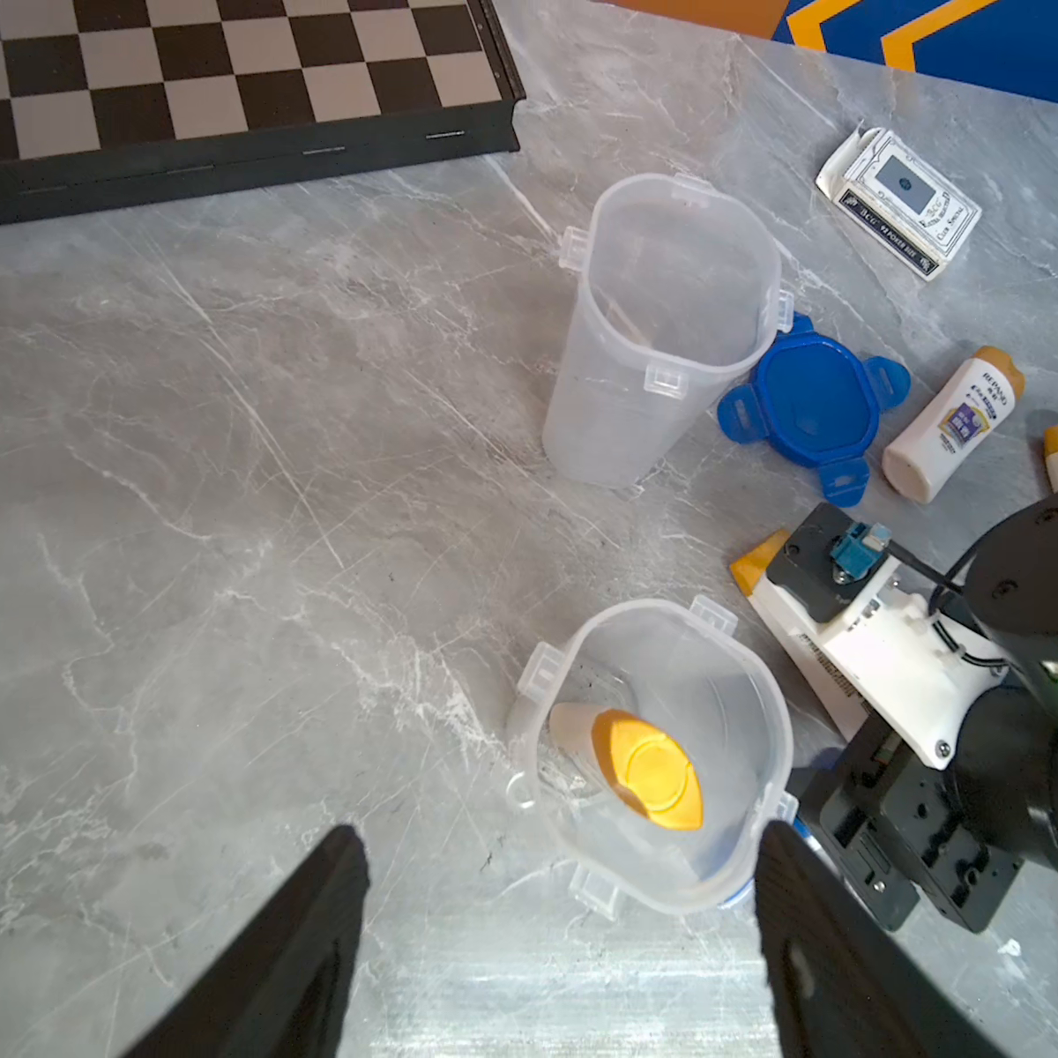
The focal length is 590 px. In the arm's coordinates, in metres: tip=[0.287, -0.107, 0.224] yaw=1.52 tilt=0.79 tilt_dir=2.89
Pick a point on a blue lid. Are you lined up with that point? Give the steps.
Blue lid: at (815, 398)
Where the gripper would land if it went straight down: (480, 764)
Gap right in the image ≈ 0.200 m
Gap up in the image ≈ 0.199 m
Image right, in the arm's axes = (cos(yaw), sin(yaw)) = (cos(1.52), sin(1.52)) = (0.051, 0.999)
Image up, in the arm's axes = (-sin(yaw), cos(yaw)) = (-0.999, 0.051)
Move = gap right · image right + gap up · image up = 0.200 · (0.051, 0.999) + 0.199 · (-0.999, 0.051) = (-0.189, 0.210) m
Goal = tip + move = (0.287, -0.107) + (-0.189, 0.210) = (0.098, 0.103) m
Distance to move = √((-0.189)² + 0.210²) = 0.283 m
Lined up (within 0.02 m)? 0.283 ≥ 0.02, so no
